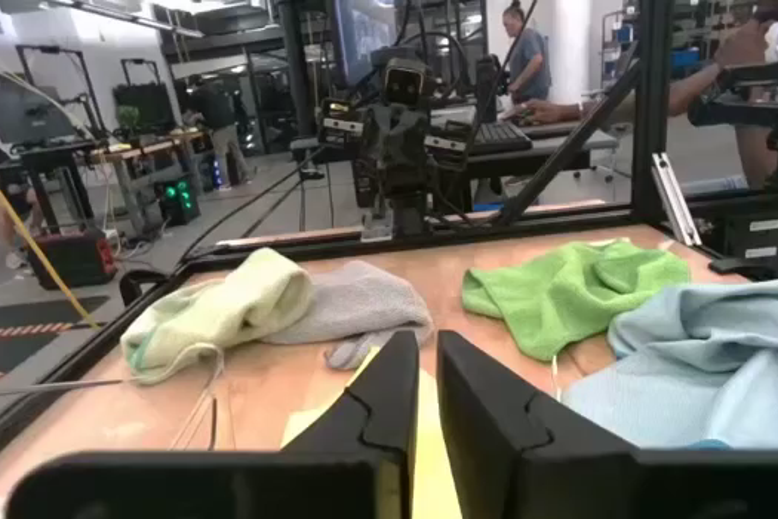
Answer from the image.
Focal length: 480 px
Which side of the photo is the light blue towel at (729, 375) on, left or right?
right
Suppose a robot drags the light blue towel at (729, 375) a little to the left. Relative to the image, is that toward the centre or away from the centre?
toward the centre
